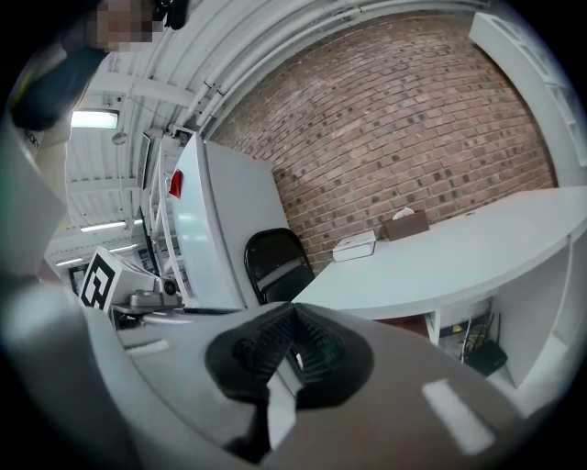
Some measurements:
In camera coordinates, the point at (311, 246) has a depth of 97.7 centimetres.
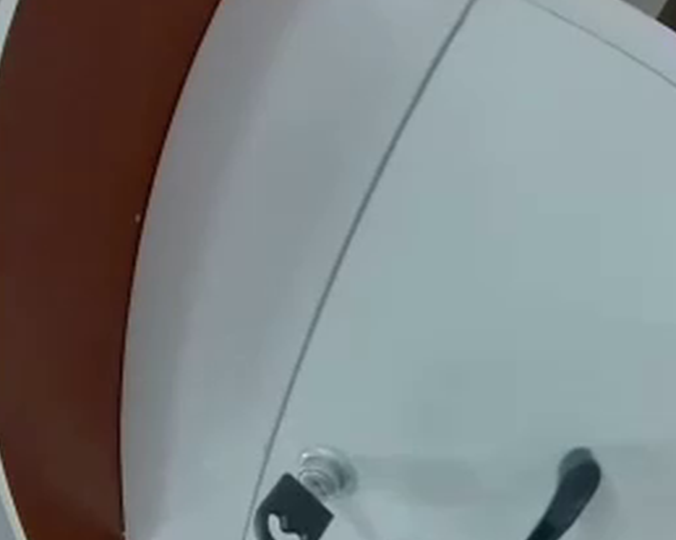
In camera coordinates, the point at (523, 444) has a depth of 9.9 centimetres.
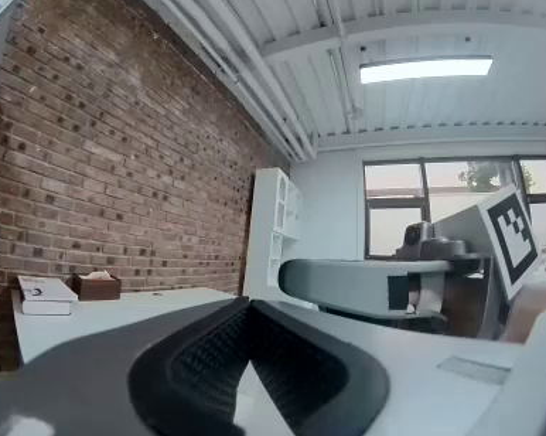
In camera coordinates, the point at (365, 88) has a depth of 231.7 centimetres.
